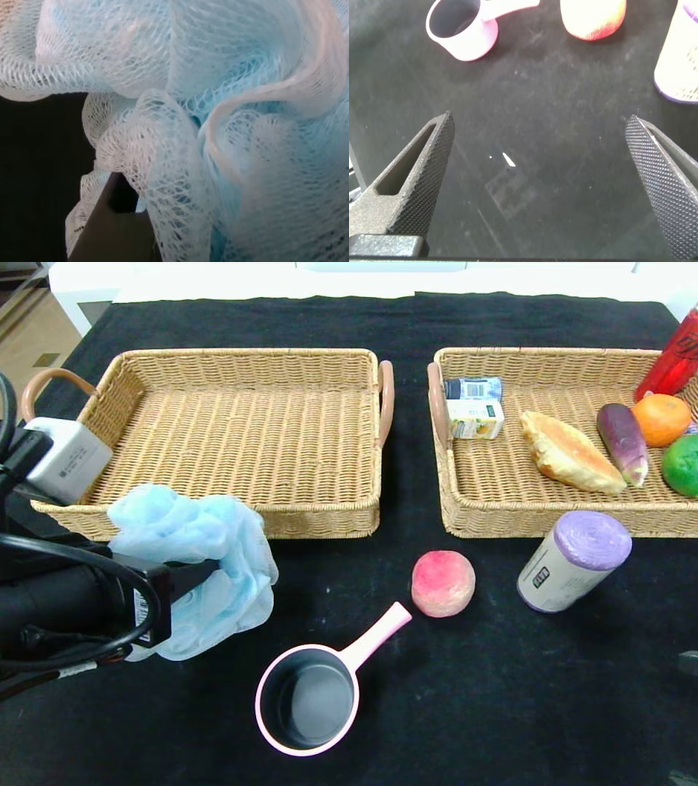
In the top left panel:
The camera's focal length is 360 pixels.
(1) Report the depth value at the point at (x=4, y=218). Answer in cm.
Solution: 21.6
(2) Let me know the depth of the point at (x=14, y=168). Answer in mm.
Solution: 218
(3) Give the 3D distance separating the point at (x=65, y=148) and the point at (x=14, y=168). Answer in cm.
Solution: 3.1
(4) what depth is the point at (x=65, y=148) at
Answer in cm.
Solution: 21.9
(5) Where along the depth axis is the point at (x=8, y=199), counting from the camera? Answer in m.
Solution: 0.217
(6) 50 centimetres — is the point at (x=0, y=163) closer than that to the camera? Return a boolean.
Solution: true
